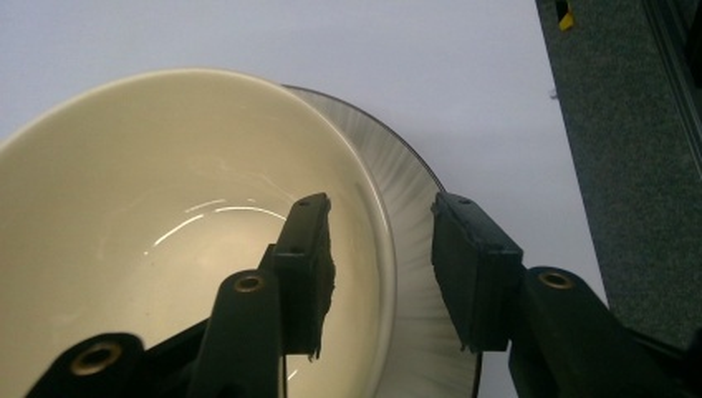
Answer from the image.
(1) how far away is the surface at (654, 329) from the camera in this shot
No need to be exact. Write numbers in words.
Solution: seventy-eight centimetres
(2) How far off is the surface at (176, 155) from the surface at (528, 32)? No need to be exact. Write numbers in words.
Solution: nineteen centimetres
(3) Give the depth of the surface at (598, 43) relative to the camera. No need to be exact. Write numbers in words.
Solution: one hundred six centimetres
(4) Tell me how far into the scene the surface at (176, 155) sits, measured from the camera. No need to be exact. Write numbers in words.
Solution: eleven centimetres
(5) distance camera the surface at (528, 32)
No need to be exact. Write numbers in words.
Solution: twenty centimetres
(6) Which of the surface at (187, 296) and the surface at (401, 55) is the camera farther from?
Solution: the surface at (401, 55)
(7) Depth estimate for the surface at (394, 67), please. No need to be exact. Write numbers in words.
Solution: nineteen centimetres
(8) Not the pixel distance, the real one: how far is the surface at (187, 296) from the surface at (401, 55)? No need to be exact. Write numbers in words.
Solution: sixteen centimetres
